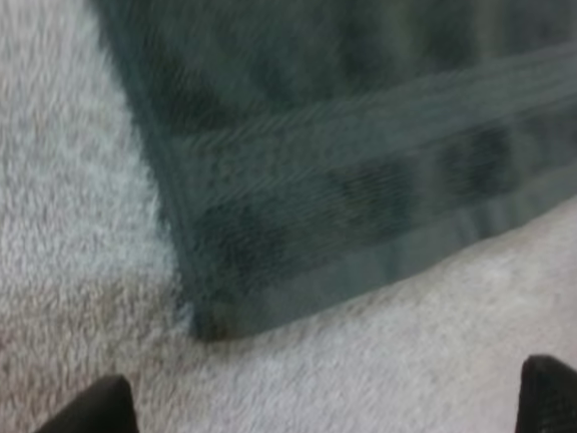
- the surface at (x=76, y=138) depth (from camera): 15.9 cm
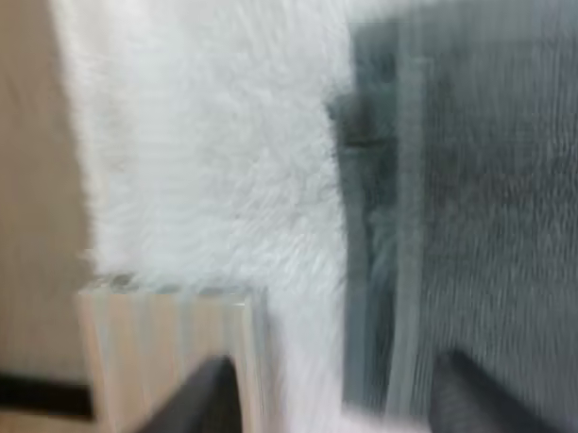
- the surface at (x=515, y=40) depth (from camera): 17.2 cm
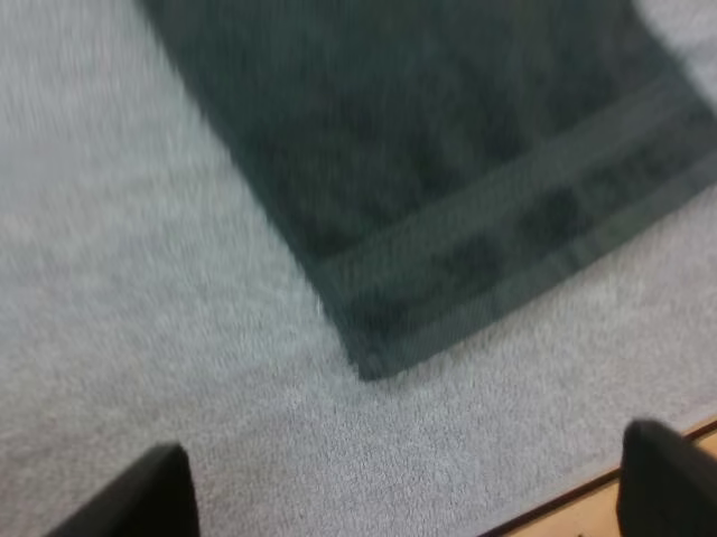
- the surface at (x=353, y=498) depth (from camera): 30.3 cm
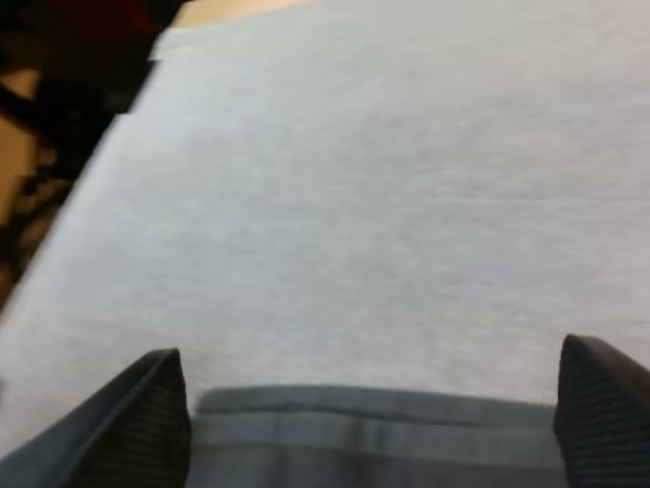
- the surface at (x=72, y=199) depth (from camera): 62.5 cm
